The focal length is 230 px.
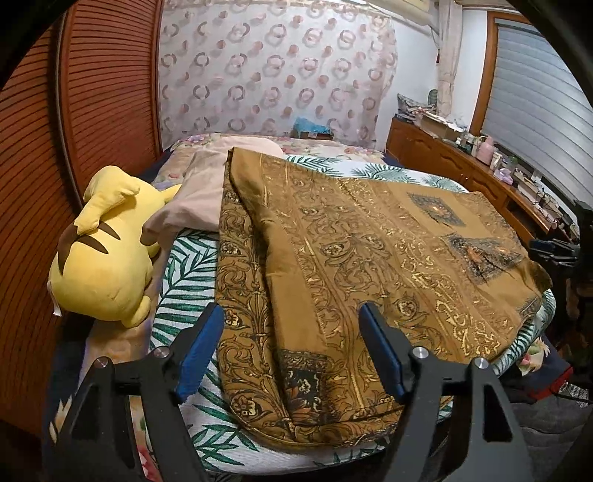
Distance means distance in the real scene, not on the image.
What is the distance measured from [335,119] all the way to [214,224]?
212.0 cm

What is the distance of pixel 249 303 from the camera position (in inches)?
6.57

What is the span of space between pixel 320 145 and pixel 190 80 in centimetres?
133.3

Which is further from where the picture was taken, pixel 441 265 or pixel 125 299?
pixel 125 299

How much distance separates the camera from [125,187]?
0.381 metres

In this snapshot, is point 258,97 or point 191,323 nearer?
point 191,323

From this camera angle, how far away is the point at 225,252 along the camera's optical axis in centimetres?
19.8

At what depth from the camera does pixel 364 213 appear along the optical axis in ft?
0.937

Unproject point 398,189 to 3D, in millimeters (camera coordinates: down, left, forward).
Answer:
(-107, -192, 367)

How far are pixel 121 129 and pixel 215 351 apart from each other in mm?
937

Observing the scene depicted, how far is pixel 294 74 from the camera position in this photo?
1.576 m

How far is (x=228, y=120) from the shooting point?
5.786 ft

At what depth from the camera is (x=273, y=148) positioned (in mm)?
349

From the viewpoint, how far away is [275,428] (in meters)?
0.100

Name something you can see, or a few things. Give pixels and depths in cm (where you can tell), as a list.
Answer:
- pink pillow (200, 197): 23.1 cm
- slatted wooden door (93, 111)
- yellow plush toy (104, 256): 30.9 cm

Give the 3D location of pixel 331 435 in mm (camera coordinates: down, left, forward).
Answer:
(105, -23, 97)

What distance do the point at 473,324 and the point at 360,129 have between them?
7.451 ft

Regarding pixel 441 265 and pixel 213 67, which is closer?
pixel 441 265
